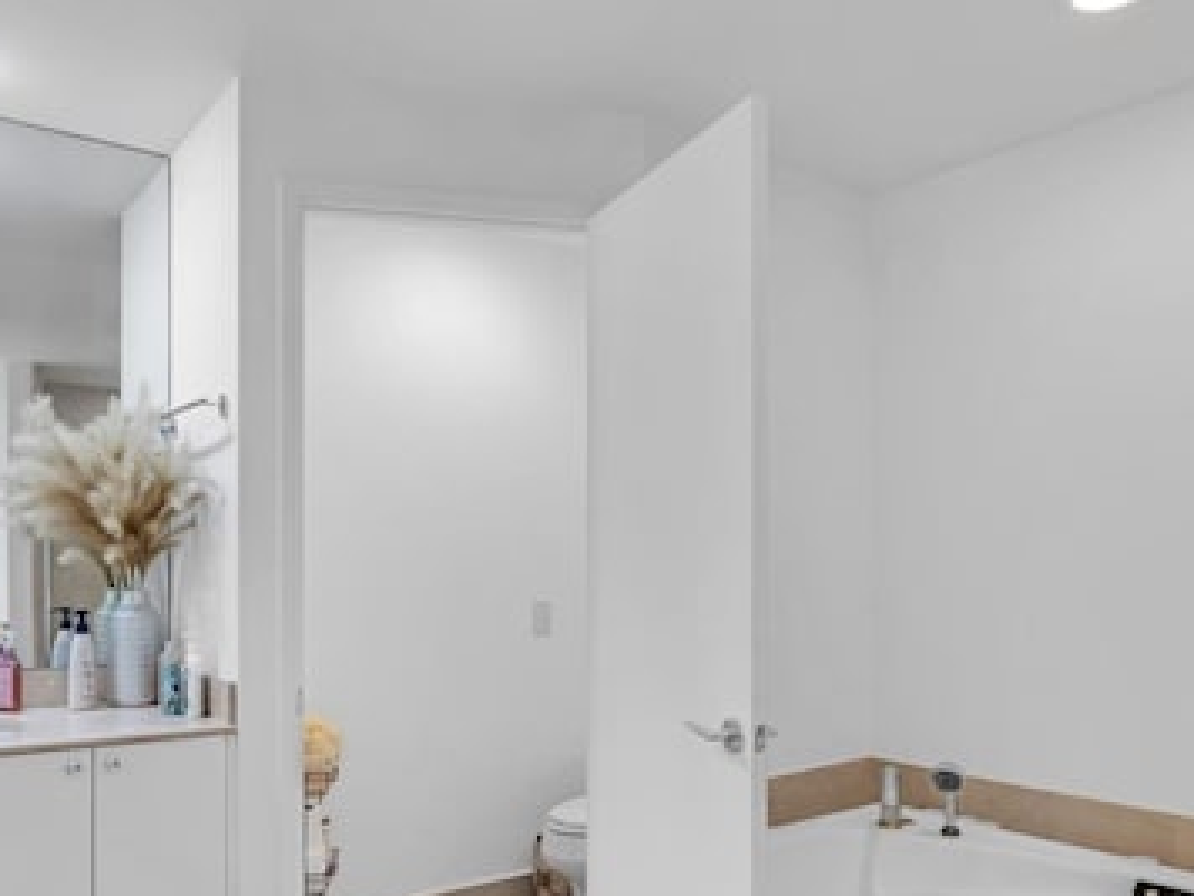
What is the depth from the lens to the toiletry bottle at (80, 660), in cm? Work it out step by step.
Edges: (82, 610), (82, 711)
Actual span parallel to the image plane ≈ 25.1 cm
Span in pixels = 711 - 610 = 101 px
Focal length ≈ 1020 px
Depth = focal length × actual span / span in pixels = 1020 × 25.1 / 101 = 253.5 cm
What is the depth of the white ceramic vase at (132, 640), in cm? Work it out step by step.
Edges: (127, 588), (127, 708)
Actual span parallel to the image plane ≈ 30.6 cm
Span in pixels = 708 - 588 = 120 px
Depth = focal length × actual span / span in pixels = 1020 × 30.6 / 120 = 260.1 cm
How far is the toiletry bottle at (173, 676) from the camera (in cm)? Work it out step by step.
Edges: (173, 637), (172, 716)
Actual span parallel to the image plane ≈ 19.3 cm
Span in pixels = √((173 - 172)² + (716 - 637)²) = 79 px
Depth = focal length × actual span / span in pixels = 1020 × 19.3 / 79 = 249.2 cm
